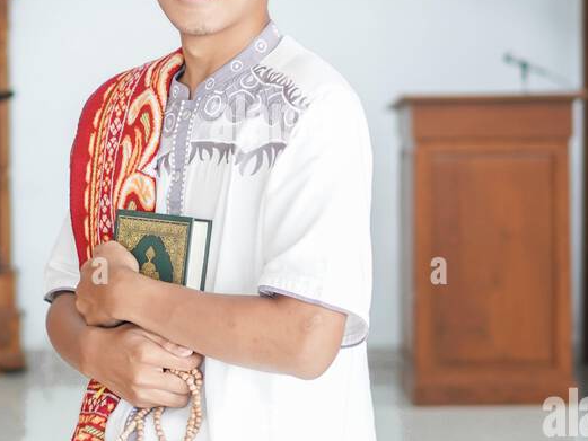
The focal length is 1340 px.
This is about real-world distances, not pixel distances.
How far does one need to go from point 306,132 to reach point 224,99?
0.13 meters

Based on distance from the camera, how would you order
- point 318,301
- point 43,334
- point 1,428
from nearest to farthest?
point 318,301 < point 1,428 < point 43,334

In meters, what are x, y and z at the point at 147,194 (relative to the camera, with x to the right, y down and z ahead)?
(-0.17, -0.03, 1.53)

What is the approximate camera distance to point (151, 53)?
6.72 metres

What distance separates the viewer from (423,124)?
5.51 m

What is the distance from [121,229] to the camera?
1527 mm

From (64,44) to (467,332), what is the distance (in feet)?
8.15

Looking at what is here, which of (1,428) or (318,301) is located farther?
(1,428)

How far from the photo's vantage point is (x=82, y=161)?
162 cm

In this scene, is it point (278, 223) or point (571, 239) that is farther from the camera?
point (571, 239)

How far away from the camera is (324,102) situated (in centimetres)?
144

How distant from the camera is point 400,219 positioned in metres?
6.16

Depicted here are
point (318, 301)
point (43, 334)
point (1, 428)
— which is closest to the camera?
point (318, 301)

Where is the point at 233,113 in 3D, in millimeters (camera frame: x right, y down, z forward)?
(-68, -119, 1490)

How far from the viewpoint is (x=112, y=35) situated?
659 centimetres

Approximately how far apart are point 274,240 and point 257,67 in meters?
0.22

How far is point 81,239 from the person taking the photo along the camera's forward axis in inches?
62.6

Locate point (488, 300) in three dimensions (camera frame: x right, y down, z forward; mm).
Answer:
(796, 328, 5543)

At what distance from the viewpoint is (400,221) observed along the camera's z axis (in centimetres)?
615

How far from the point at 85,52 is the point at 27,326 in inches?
54.1

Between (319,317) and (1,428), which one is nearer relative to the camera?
(319,317)

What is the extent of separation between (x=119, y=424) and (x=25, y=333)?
17.0 ft

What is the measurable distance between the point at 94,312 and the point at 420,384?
417 cm
